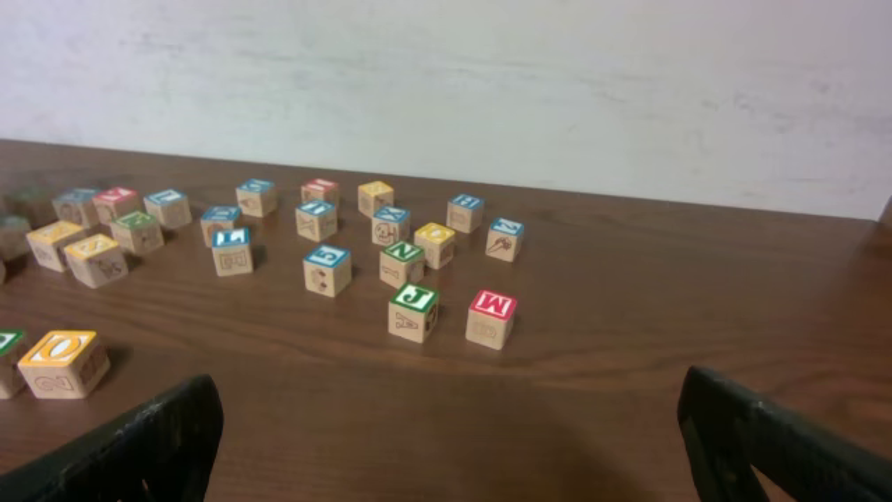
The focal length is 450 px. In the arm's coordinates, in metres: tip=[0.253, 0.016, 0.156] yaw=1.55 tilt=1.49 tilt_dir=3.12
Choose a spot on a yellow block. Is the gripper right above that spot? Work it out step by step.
Yellow block: pixel (60, 346)
Going straight down, the gripper lands: below the picture
Offset right in the picture ≈ -0.232 m
Offset up in the picture ≈ 0.146 m
Picture right, in the arm's axes = (cos(yaw), sin(yaw)) = (cos(1.55), sin(1.55)) = (0.021, 1.000)
Picture up, in the arm's axes = (-sin(yaw), cos(yaw)) = (-1.000, 0.021)
Move = offset right × picture right + offset up × picture up = -0.232 × (0.021, 1.000) + 0.146 × (-1.000, 0.021) = (-0.151, -0.229) m
Target = tip + move = (0.253, 0.016) + (-0.151, -0.229) = (0.102, -0.213) m
Length of the move = √((-0.151)² + (-0.229)²) = 0.274 m
Lined up (within 0.02 m)? 0.274 ≥ 0.02, so no
